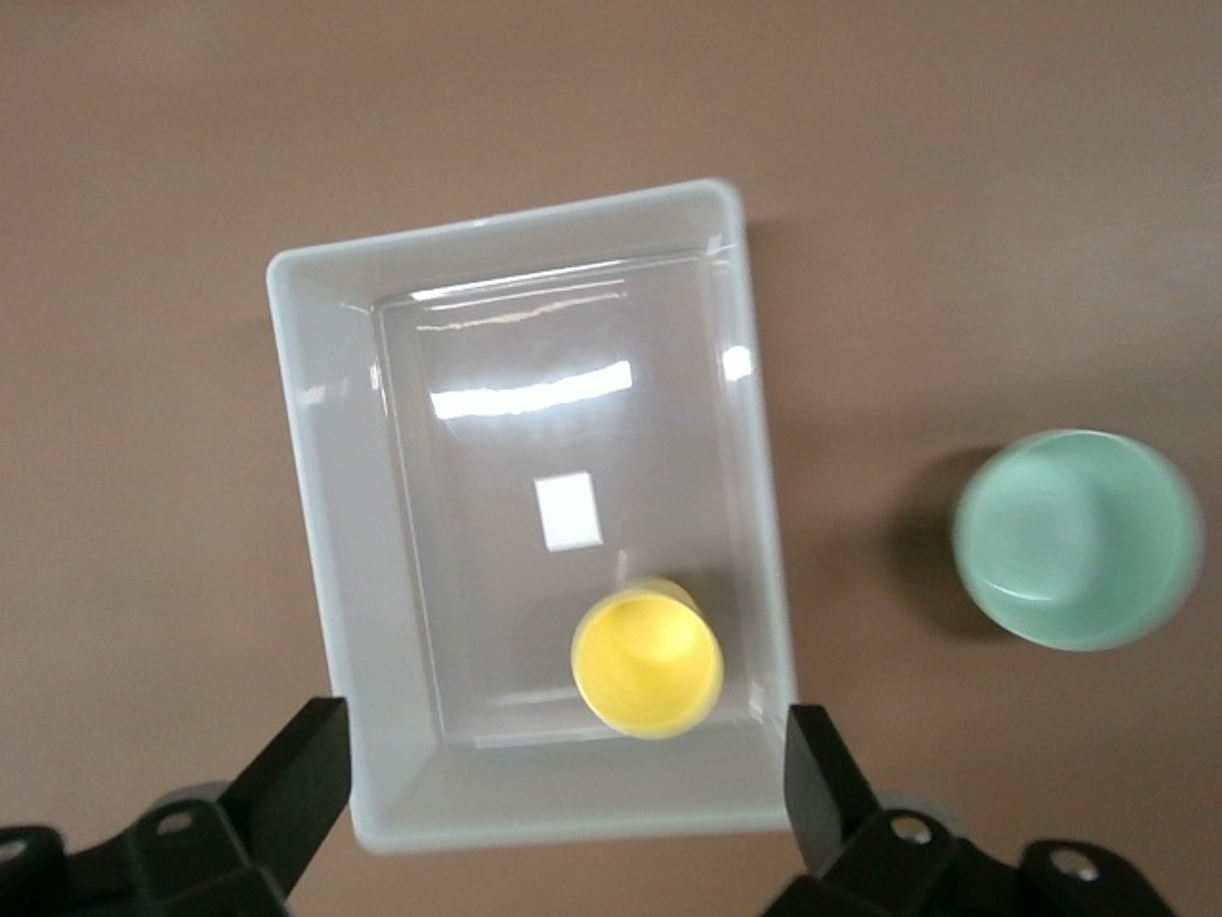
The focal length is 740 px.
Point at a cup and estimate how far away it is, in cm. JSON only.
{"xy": [1079, 530], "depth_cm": 43.8}
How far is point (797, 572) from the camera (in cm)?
46.1
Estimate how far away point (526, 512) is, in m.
0.48
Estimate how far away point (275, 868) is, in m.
0.12
